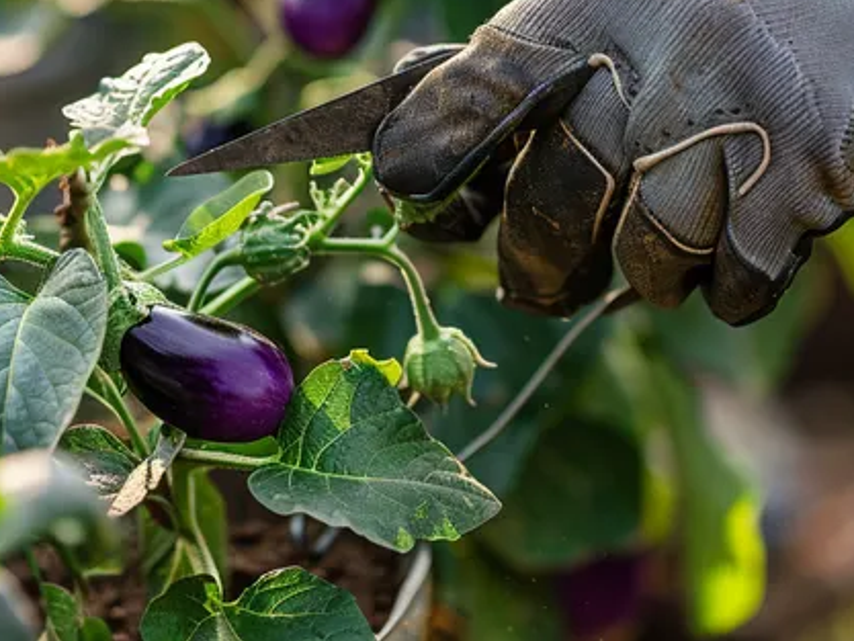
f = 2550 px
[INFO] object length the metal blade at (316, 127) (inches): 3.5
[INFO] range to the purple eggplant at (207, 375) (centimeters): 64.8
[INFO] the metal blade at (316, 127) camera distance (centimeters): 72.7
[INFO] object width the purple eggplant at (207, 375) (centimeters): 3.0
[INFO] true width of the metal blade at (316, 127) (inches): 0.6
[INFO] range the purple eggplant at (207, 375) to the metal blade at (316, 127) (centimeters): 10.3
